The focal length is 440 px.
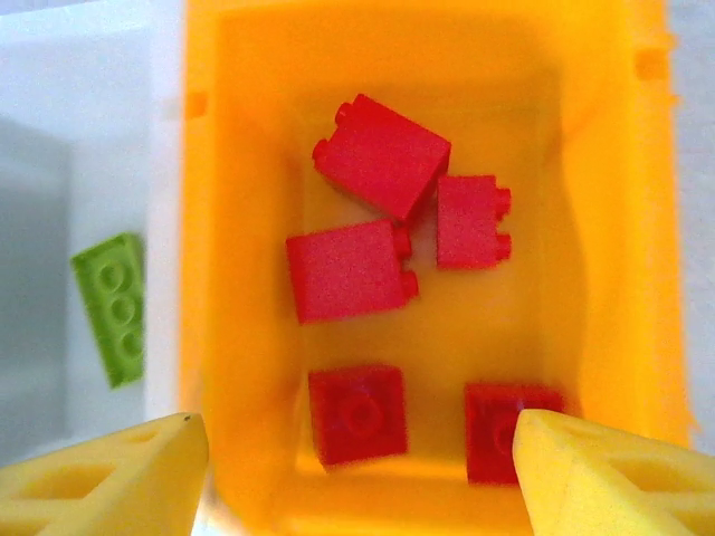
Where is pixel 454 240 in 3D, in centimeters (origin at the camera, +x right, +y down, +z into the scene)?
(3.5, -1.0, 14.9)

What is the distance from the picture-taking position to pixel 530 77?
6.09 inches

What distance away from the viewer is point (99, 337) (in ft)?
0.64

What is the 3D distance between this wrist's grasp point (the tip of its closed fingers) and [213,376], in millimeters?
46

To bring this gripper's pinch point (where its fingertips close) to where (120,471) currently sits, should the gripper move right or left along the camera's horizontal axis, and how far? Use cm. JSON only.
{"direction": "left", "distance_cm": 3.7}

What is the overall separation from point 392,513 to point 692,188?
163mm

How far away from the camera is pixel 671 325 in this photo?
0.10m

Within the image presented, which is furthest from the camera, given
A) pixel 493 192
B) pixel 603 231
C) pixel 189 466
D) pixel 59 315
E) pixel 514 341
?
pixel 59 315

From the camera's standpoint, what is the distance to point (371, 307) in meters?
0.15

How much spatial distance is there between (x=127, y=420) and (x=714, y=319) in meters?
0.25

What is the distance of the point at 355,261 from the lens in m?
0.15

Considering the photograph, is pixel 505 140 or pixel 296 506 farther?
pixel 505 140

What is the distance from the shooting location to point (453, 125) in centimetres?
17.8

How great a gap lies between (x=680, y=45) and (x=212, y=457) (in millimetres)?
220

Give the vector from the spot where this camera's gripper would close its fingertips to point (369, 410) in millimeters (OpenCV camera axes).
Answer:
(5, 17, 68)

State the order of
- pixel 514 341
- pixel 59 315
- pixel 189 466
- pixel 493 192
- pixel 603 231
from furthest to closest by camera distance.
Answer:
pixel 59 315 > pixel 514 341 > pixel 493 192 > pixel 603 231 > pixel 189 466

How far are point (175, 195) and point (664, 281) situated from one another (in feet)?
0.40

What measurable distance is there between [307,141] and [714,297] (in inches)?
6.64

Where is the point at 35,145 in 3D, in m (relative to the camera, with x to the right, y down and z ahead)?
(-0.144, -0.056, 0.197)

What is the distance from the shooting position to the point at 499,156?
0.18 metres

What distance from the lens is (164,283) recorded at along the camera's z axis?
11.9cm

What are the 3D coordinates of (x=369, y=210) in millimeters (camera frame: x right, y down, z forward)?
(7, -24, 179)

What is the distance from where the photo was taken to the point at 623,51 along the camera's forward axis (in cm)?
10.1

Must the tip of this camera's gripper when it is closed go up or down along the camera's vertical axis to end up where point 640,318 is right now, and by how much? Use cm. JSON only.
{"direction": "up", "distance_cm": 2.4}

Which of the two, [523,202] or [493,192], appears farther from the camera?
[523,202]

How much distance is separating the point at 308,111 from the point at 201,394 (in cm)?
11.6

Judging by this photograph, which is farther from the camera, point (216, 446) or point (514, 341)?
point (514, 341)
